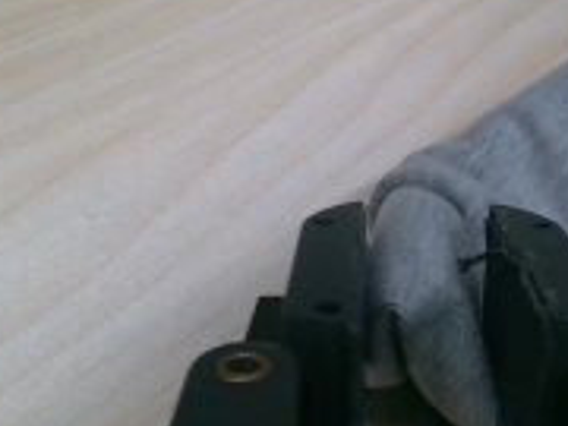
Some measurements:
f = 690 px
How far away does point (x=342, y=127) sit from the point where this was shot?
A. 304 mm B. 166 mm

B. 166 mm

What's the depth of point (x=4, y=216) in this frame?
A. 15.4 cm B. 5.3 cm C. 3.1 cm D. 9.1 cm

A. 15.4 cm

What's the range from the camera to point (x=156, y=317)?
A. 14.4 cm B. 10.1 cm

A. 14.4 cm

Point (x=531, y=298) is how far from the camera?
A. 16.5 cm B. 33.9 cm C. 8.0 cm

C. 8.0 cm

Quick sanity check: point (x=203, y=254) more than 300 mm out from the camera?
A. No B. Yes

A. No

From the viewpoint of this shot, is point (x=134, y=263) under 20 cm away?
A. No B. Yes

B. Yes

